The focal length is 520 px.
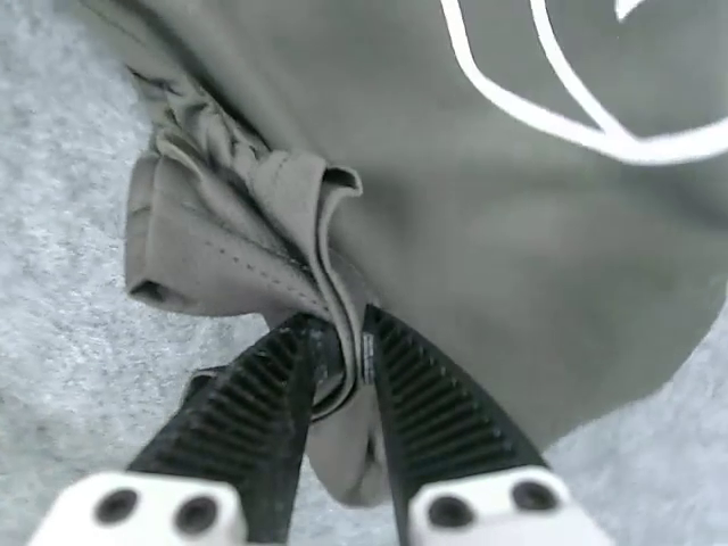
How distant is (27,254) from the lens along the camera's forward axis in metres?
0.169

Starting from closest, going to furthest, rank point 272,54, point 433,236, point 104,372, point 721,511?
point 272,54 < point 433,236 < point 104,372 < point 721,511

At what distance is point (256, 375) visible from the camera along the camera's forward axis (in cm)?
10.5

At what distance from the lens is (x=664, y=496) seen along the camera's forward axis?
222 mm

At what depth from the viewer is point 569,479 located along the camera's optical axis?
8.50 inches

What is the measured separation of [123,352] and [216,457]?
0.392ft

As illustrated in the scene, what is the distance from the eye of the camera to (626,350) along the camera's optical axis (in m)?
0.182

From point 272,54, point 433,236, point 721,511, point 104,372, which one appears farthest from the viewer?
point 721,511

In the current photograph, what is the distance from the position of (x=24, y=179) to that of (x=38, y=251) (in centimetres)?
2.5

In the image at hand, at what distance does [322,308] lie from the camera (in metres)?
0.128

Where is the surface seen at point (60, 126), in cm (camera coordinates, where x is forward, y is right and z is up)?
(14.9, -8.6, 4.0)

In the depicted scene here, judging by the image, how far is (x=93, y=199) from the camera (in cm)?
16.0

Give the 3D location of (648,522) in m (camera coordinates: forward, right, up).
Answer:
(0.230, 0.130, -0.115)

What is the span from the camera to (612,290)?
0.562 feet

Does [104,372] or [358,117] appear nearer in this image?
[358,117]

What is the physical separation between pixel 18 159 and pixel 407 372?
132 millimetres

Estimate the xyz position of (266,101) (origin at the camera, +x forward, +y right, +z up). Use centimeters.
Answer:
(14.1, -2.5, 4.5)

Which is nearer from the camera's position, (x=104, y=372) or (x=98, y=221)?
(x=98, y=221)

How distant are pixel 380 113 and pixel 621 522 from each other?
0.689ft

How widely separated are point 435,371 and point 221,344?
4.07 inches

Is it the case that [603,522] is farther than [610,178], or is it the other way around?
[603,522]

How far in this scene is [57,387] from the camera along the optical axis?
19.6 centimetres
